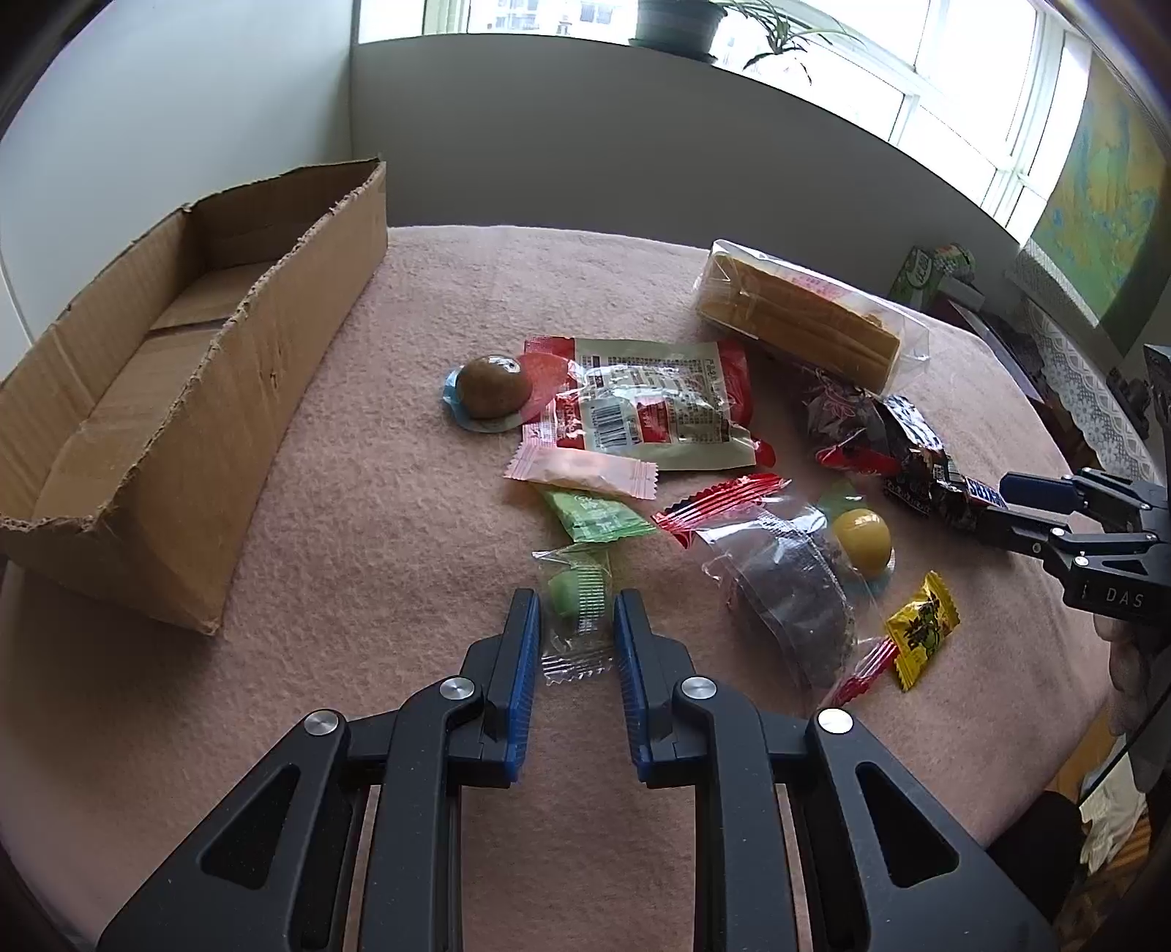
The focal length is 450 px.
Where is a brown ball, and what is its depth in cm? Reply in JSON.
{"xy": [494, 388], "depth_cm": 16.4}
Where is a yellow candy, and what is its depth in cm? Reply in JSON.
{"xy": [863, 533], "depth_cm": 14.0}
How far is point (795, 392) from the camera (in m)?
0.20
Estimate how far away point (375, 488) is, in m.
0.14
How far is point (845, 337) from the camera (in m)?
0.17
